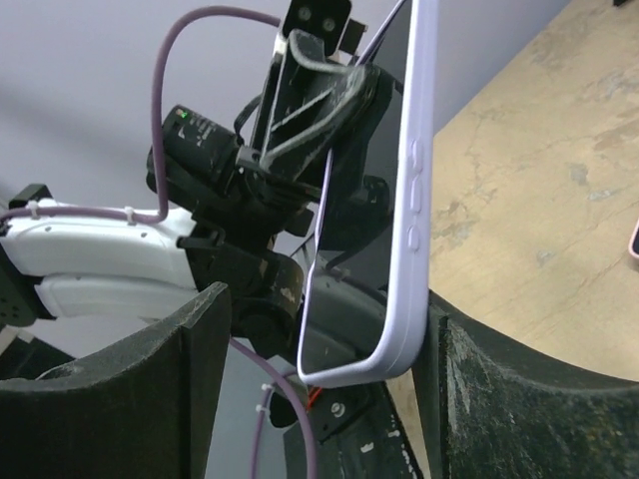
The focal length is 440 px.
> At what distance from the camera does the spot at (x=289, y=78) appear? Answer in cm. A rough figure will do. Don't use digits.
Twenty-five centimetres
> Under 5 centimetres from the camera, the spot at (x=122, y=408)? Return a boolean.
False
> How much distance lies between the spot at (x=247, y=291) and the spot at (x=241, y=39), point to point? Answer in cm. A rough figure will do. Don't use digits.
Thirty-eight centimetres
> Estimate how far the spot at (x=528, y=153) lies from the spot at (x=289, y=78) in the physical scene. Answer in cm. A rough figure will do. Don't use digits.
Thirty-two centimetres
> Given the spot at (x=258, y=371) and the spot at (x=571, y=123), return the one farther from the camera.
The spot at (x=258, y=371)
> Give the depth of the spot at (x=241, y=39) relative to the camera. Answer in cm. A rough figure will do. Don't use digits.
Fifty-nine centimetres
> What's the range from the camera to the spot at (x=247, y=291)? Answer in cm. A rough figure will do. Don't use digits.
Thirty-eight centimetres
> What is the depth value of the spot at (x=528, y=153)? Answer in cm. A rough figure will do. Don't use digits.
Forty-six centimetres
